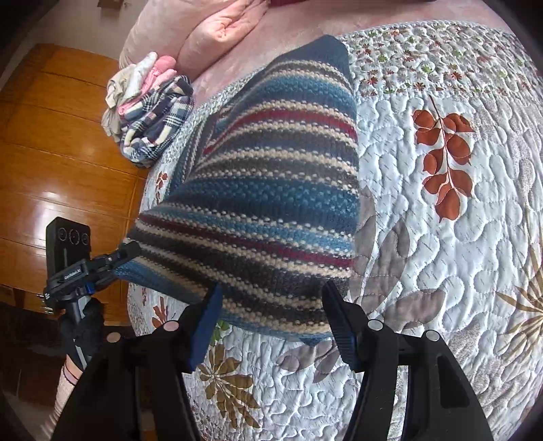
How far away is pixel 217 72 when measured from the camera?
485 millimetres

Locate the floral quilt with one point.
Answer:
[458, 237]

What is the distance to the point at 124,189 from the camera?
1.579 metres

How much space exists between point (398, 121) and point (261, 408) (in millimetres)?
349

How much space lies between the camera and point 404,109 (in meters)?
0.140

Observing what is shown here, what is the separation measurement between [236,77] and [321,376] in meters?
0.562

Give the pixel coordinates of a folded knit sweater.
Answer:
[272,176]

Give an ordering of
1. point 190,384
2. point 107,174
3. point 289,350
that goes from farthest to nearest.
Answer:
point 107,174 → point 190,384 → point 289,350

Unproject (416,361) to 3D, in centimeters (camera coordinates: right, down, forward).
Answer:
(6.3, 5.6, 6.1)

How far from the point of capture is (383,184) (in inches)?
6.04

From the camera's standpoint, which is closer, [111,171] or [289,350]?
[289,350]

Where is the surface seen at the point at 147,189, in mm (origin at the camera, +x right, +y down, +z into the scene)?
(-477, -160, 685)

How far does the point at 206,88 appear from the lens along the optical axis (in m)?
0.500

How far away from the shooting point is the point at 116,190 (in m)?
1.525

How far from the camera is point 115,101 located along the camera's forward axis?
1.436 feet

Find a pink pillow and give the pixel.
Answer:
(210, 37)

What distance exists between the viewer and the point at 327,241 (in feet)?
0.449

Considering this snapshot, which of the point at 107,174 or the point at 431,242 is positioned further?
the point at 107,174

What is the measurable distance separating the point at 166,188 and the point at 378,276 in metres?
0.520

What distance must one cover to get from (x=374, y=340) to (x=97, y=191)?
7.003ft
